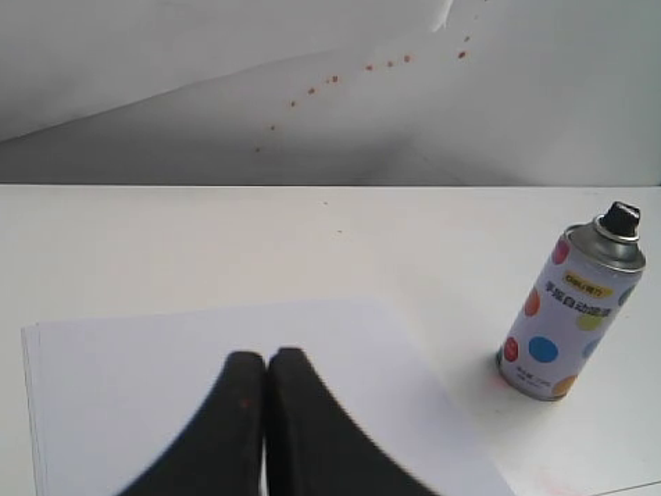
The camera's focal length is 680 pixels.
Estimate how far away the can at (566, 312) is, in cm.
52.1
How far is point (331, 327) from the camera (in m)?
0.569
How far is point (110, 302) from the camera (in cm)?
53.6
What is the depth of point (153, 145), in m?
0.759
